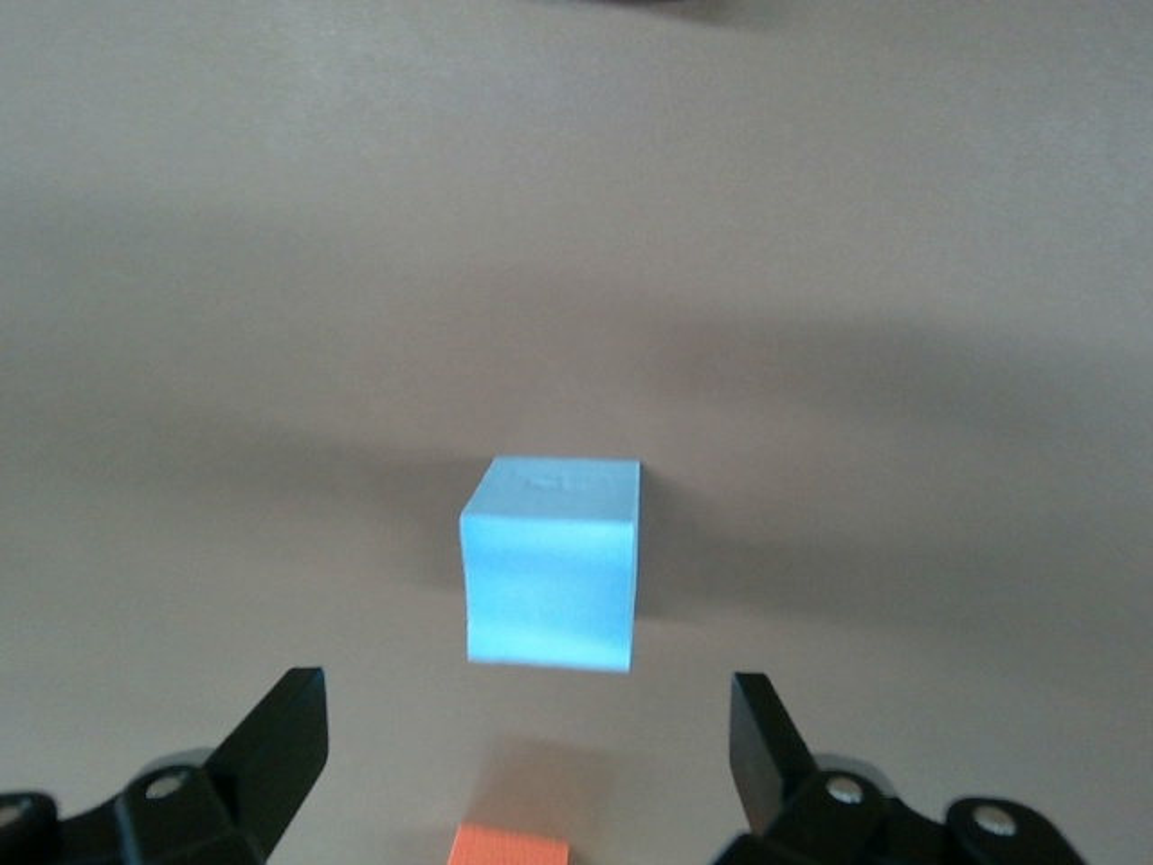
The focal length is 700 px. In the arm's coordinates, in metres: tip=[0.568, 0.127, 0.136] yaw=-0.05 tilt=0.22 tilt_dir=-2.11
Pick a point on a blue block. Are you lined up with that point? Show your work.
Blue block: at (553, 564)
Spot straight below the gripper: (570, 537)
Error right in the picture: about -0.006 m
Error up in the picture: about -0.010 m
Picture right, in the arm's axes = (cos(yaw), sin(yaw)) = (cos(-0.05), sin(-0.05)) = (0.999, -0.050)
Picture up, in the arm's axes = (-sin(yaw), cos(yaw)) = (0.050, 0.999)
Move = error right * picture right + error up * picture up = -0.006 * (0.999, -0.050) + (-0.010) * (0.050, 0.999) = (-0.006, -0.010) m
Target = tip + move = (0.568, 0.127) + (-0.006, -0.010) = (0.562, 0.117) m
Distance to move = sqrt((-0.006)^2 + (-0.010)^2) = 0.012 m
Lined up (within 0.02 m)? 0.012 < 0.02, so yes
